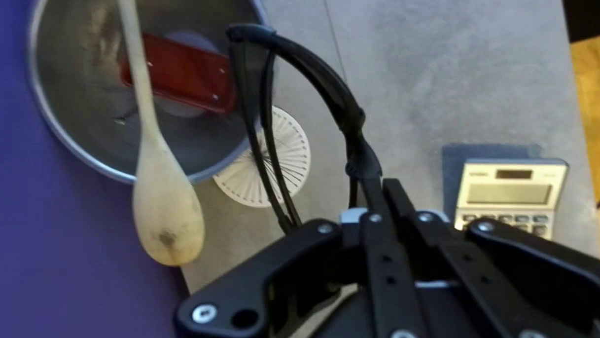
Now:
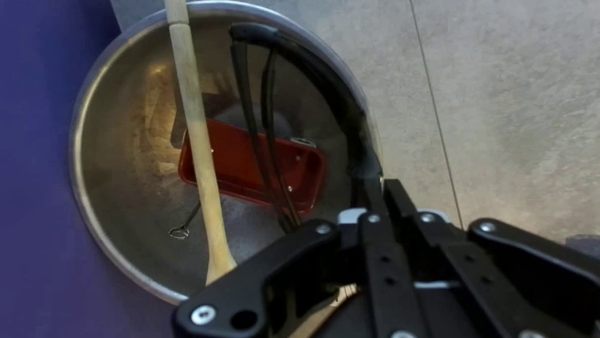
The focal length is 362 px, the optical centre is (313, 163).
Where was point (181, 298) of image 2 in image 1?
[118, 174]
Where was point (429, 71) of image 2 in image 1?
[328, 7]
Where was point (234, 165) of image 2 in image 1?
[167, 73]
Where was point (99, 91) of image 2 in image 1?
out of view
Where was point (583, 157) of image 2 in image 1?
[450, 78]
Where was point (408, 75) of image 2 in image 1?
[312, 11]
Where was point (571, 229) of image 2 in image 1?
[445, 139]
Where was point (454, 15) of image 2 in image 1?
out of view
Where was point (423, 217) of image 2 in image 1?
on the gripper
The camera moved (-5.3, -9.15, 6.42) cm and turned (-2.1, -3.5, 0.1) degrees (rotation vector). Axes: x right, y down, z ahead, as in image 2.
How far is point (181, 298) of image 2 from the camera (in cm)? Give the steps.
Same point in image 1: (118, 174)
Lens distortion: small
Without the rotation = (118, 174) rotated by (2.1, 3.5, -0.1) degrees = (146, 161)
Shift in y = 161 − 298 = -137 px
Pixels from centre = 161 − 163 = -2 px
Depth = (focal length × move down − pixels from centre × move ahead) ÷ shift = (362 × (-9.15) − (-2) × 6.42) ÷ (-137) = (-3312.3 − (-12.84)) ÷ (-137) = -3299.46 ÷ (-137) = 24.1 cm
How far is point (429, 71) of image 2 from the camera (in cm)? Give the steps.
Same point in image 1: (328, 7)
Lens distortion: small
Without the rotation = (328, 7) rotated by (2.1, 3.5, -0.1) degrees = (350, -10)
Shift in y = -10 − 71 = -81 px
Pixels from centre = -10 − 163 = -173 px
Depth = (focal length × move down − pixels from centre × move ahead) ÷ shift = (362 × (-9.15) − (-173) × 6.42) ÷ (-81) = (-3312.3 − (-1110.66)) ÷ (-81) = -2201.64 ÷ (-81) = 27.2 cm
